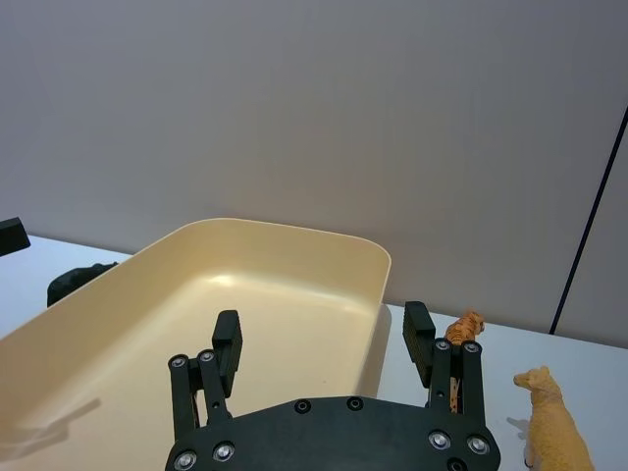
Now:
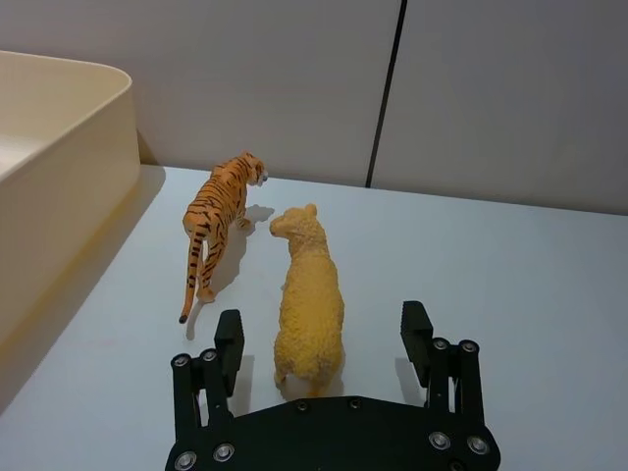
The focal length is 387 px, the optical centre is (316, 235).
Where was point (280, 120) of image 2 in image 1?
[481, 277]
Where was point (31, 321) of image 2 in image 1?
hidden
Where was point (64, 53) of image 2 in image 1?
[332, 226]
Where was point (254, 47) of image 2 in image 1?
[470, 229]
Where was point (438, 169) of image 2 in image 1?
[622, 325]
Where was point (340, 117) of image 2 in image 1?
[532, 279]
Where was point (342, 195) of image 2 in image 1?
[533, 341]
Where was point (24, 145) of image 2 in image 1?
[291, 283]
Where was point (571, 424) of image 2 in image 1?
out of view
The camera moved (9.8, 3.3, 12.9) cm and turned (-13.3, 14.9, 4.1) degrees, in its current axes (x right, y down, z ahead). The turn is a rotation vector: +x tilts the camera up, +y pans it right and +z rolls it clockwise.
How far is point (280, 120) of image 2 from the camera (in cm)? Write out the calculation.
Match in image 1: (481, 277)
Lens distortion: small
Without the rotation = (481, 277) rotated by (13.3, -14.9, -4.1) degrees = (371, 179)
Parallax in x = 371 - 280 = 91 px
Pixels from centre = 371 - 316 = 55 px
Depth = (focal length · move right - pixels from centre · move ahead) / parallax = (387 · 9.8 - 55 · 12.9) / 91 = (3792.6 - 709.5) / 91 = 3083.1 / 91 = 33.9 cm
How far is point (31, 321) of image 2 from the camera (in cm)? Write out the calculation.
Match in image 1: hidden, so can't triangulate
Estimated depth ≈ 20.6 cm
